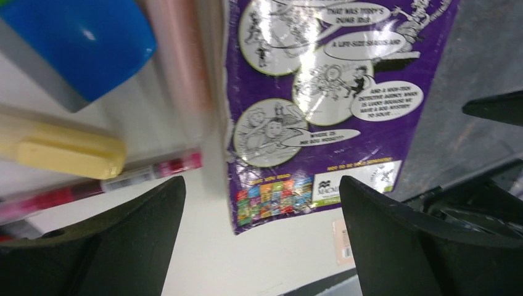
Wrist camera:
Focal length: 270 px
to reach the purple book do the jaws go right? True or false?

True.

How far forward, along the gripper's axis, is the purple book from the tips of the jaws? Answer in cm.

3.4

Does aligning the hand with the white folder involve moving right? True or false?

False.

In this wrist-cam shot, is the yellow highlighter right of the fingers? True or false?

False.

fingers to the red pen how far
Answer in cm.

8.2

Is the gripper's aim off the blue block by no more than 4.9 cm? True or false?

False.

